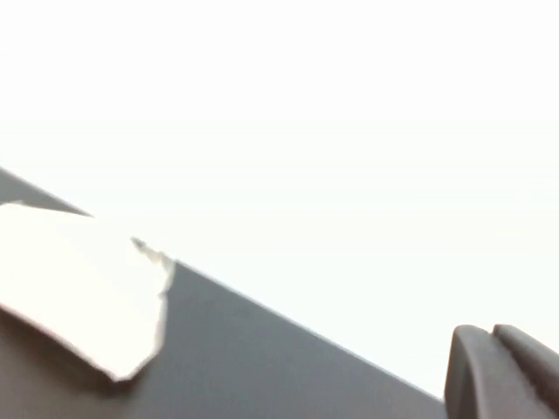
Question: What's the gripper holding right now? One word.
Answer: Nothing

Question: In this picture, how far from the camera is point (187, 230)? In mm, please.
Answer: That's 694mm.

Question: whether point (145, 105) is farther from the viewer than point (529, 103)
Answer yes or no.
Answer: yes

Question: How far off is point (529, 103) from the spot at pixel (79, 292)? In mm, please.
Answer: Straight line: 497mm.

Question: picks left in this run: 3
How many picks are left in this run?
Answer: 3 picks

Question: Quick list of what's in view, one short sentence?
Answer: A pale cream block-like object with a ragged end on a dark grey surface, a bright white area, and a grey gripper tip at the lower right.

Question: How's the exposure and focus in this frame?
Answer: Overexposed and blurry

